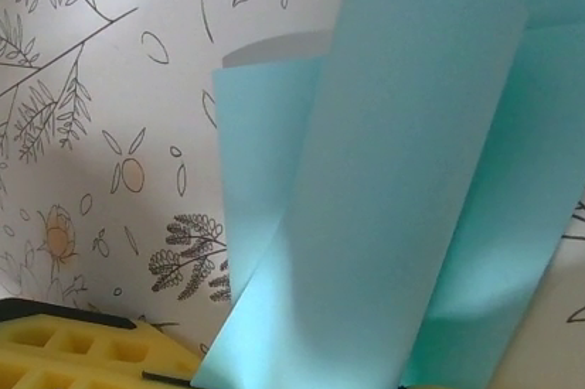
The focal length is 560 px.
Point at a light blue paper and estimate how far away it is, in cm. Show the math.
Location: (310, 351)
Opposite edges: (280, 226), (434, 280)
Span in the image = sqrt((434 - 280)^2 + (280 - 226)^2) = 163 px
Real span: about 2.6 cm
Depth = focal length * real span / span in the image = 560 * 2.6 / 163 = 8.9 cm
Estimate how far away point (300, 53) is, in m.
0.105
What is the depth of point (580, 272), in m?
0.080
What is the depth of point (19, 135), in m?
0.184
